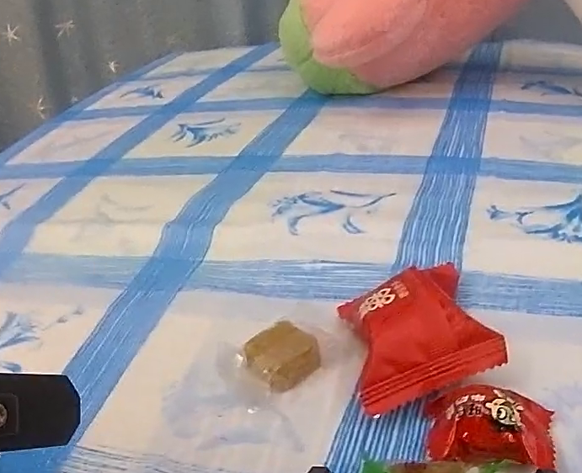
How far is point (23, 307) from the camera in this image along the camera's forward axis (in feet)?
0.897

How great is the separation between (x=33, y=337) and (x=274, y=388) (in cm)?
11.7

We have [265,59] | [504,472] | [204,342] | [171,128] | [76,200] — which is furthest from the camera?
[265,59]

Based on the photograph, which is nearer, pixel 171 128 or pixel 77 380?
pixel 77 380

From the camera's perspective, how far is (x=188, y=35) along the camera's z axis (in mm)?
727

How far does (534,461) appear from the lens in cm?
14.8

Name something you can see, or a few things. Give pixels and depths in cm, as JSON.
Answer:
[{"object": "larger red packet", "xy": [424, 335], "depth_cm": 18.2}, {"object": "small red candy", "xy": [489, 423], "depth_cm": 15.6}]

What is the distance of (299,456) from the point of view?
176mm

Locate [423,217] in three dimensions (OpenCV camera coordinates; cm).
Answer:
(5.9, -0.9, 28.0)

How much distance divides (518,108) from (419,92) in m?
0.077

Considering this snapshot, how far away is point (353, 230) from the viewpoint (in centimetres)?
27.8

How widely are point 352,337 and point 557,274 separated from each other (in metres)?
0.085

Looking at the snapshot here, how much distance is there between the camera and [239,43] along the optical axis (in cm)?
69.8

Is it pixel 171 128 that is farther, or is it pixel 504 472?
pixel 171 128

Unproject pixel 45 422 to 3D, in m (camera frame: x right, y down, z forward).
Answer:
(-0.060, 0.041, 0.138)

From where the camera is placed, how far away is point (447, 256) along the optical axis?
0.250m

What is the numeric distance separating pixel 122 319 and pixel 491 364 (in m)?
0.149

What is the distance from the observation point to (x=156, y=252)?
294 mm
